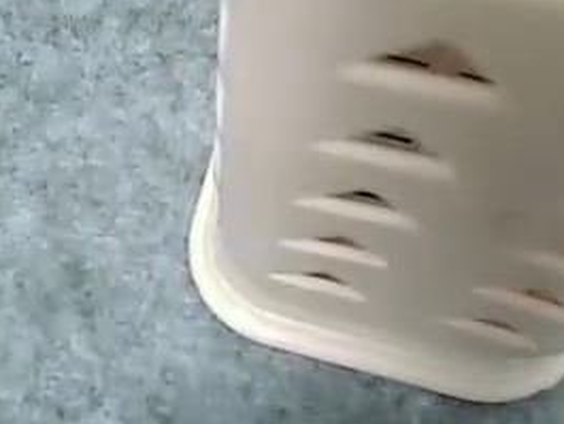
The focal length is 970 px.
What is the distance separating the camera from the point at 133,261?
15.5 centimetres

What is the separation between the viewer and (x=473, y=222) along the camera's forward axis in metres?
0.10

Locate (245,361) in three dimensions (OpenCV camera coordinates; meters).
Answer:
(-0.006, 0.024, 0.153)

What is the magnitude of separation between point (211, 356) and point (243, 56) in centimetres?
7.3

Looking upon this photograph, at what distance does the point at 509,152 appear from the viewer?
3.54 inches

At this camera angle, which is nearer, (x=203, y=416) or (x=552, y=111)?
(x=552, y=111)

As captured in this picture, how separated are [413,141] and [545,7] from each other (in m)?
0.03

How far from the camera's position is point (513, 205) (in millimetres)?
100

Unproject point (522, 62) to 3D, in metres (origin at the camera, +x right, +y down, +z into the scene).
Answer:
(0.018, -0.011, 0.077)

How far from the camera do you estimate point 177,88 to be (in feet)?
0.54

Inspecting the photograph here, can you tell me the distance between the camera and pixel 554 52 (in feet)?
0.25

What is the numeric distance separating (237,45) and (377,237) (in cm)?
3.4

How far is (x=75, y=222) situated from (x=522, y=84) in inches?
3.66

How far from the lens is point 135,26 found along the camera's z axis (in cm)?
16.7

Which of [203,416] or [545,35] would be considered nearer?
[545,35]

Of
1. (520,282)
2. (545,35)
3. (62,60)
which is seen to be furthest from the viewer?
(62,60)

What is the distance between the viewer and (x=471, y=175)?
9.6 cm

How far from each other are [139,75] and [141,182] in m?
0.02

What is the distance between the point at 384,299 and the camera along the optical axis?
0.13m

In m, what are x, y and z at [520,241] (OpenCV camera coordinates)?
(0.025, 0.003, 0.107)

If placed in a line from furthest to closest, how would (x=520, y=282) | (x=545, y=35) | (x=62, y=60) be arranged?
(x=62, y=60) > (x=520, y=282) > (x=545, y=35)
